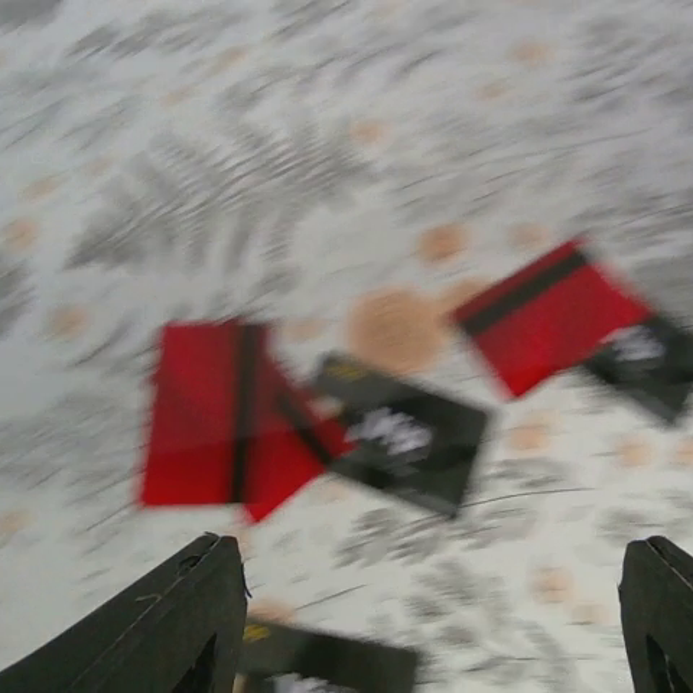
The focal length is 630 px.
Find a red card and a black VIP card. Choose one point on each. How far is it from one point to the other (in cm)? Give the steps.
Red card: at (537, 321), depth ≈ 30.4 cm
Black VIP card: at (415, 429), depth ≈ 28.0 cm
Offset across the image ≈ 7.7 cm
Depth offset = 30.4 - 28.0 = 2.4 cm
Straight-line distance = sqrt(offset across the image^2 + depth offset^2) = sqrt(7.7^2 + 2.4^2) = 8.1 cm
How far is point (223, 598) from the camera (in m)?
0.089
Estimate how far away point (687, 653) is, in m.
0.075
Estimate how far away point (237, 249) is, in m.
0.311
